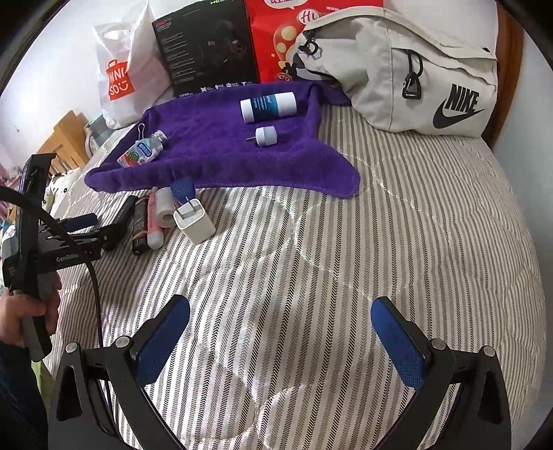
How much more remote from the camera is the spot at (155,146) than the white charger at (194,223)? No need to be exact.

9 centimeters

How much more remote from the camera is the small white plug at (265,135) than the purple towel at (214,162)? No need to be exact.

3 centimeters

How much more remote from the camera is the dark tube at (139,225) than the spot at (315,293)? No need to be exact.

4 centimeters

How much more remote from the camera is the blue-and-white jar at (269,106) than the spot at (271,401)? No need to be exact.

14 centimeters

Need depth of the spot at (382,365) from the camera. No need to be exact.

12 centimeters

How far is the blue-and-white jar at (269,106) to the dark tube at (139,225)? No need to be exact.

22 centimeters

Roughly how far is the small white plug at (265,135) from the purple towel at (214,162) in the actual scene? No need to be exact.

7 centimeters

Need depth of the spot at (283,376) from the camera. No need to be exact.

12 centimeters

